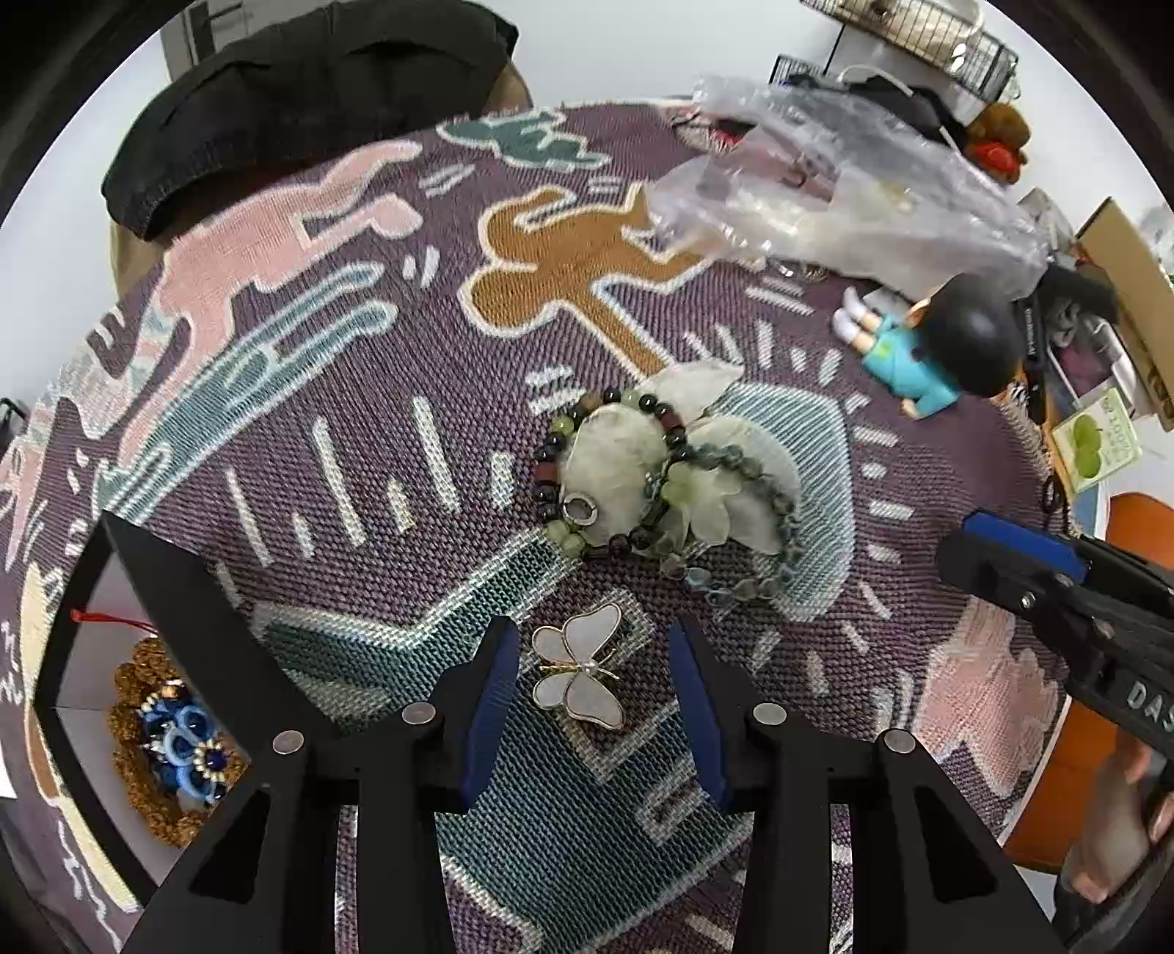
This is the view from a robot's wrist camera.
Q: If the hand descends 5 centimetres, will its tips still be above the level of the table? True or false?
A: False.
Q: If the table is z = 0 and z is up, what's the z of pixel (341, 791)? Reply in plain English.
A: Measured up from the table, pixel (341, 791) is at 7.5 centimetres.
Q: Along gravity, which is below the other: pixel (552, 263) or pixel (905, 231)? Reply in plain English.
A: The one that's lower is pixel (552, 263).
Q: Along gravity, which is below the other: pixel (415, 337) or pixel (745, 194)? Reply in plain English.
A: The one that's lower is pixel (415, 337).
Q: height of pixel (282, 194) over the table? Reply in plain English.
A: Relative to the table, the height of pixel (282, 194) is 2.4 centimetres.
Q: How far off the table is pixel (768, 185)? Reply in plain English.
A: Measured up from the table, pixel (768, 185) is at 3.5 centimetres.
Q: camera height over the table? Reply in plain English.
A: The camera is 15.2 centimetres above the table.
